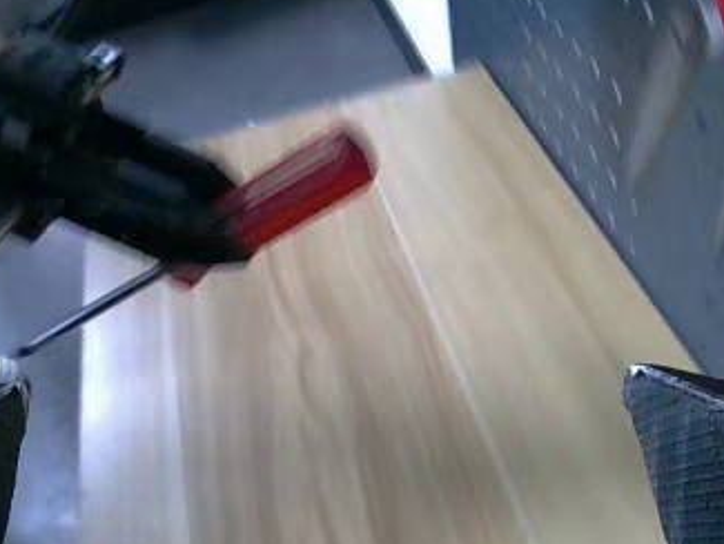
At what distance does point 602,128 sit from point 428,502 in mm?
207

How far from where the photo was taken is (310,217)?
32.4cm

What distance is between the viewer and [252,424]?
1.379ft

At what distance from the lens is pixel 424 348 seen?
0.442 metres

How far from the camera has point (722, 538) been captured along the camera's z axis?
0.087 meters

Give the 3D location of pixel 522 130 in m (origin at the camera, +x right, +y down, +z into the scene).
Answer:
(0.097, -0.086, 0.568)

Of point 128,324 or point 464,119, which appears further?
point 464,119

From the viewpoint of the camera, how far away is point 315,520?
1.226ft

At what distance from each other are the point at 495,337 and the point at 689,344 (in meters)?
0.085

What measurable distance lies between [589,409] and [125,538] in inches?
8.40

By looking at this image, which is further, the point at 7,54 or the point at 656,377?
the point at 7,54

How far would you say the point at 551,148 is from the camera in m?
0.544

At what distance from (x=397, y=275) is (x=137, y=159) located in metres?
0.201

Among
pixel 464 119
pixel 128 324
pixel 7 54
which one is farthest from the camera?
pixel 464 119

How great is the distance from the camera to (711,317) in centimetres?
38.8

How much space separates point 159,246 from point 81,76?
2.53 inches

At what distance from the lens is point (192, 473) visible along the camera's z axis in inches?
15.89

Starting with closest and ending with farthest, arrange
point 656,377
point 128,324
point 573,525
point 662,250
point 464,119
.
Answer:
point 656,377 → point 573,525 → point 662,250 → point 128,324 → point 464,119

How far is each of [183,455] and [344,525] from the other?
0.296 ft

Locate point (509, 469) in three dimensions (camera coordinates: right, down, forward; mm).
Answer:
(62, 84, 379)

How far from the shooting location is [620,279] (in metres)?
0.455

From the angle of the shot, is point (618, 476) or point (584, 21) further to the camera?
point (584, 21)

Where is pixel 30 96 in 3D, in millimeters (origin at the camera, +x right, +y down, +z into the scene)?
(-110, -58, 285)
